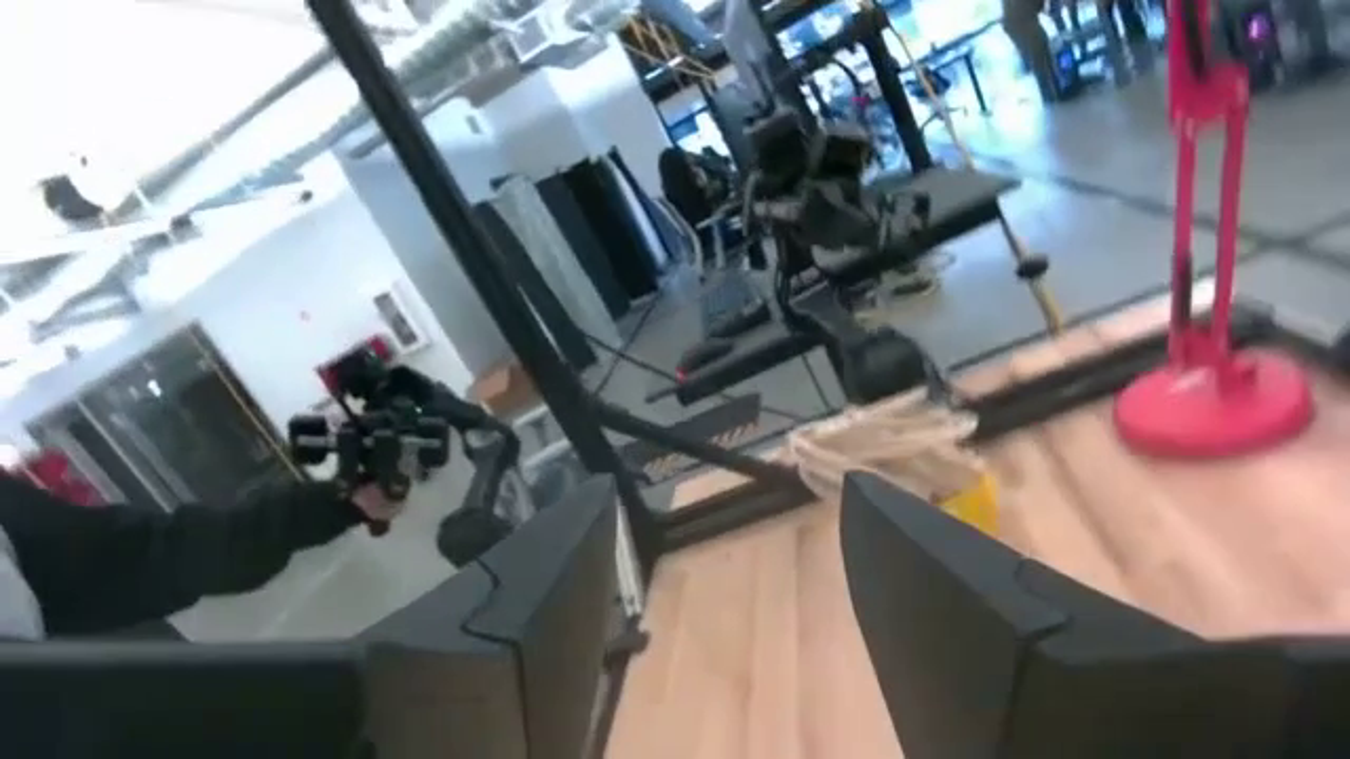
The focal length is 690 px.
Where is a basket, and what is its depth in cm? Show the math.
Pixel: (893, 439)
Edges: (799, 428), (986, 469)
Apparent size = √((986 - 799)² + (469 - 428)²) = 191 px
Actual size ≈ 16.6 cm
Depth = focal length · actual size / apparent size = 690 · 16.6 / 191 = 60.0 cm
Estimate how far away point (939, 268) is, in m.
3.96
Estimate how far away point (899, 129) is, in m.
1.64
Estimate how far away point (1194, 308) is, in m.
0.68
